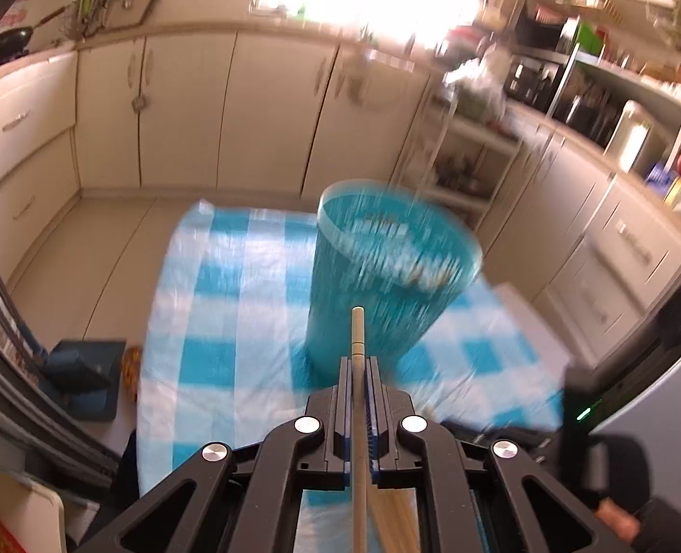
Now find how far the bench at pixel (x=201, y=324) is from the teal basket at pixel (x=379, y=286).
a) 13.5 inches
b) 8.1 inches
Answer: b
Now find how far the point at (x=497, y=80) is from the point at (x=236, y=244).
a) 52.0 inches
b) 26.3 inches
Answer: a
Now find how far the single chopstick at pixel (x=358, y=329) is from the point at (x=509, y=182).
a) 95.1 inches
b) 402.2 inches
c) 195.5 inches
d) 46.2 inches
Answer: d
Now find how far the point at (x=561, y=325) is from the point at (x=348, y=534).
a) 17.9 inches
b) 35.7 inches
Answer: b
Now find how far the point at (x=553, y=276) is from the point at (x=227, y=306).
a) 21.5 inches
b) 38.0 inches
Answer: b
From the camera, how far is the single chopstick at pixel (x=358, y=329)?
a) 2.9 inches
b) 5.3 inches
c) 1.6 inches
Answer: b
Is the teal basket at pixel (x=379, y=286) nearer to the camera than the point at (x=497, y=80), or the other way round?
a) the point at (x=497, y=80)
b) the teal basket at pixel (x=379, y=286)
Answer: b
